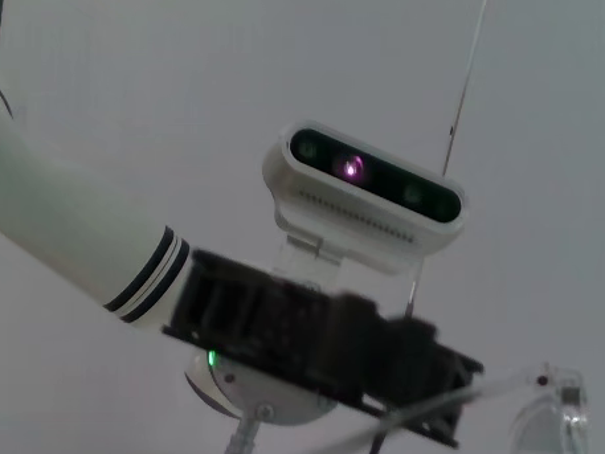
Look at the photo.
am i right that the point at (158, 274) is further from camera than the point at (413, 57)
(Y/N)
Answer:
N
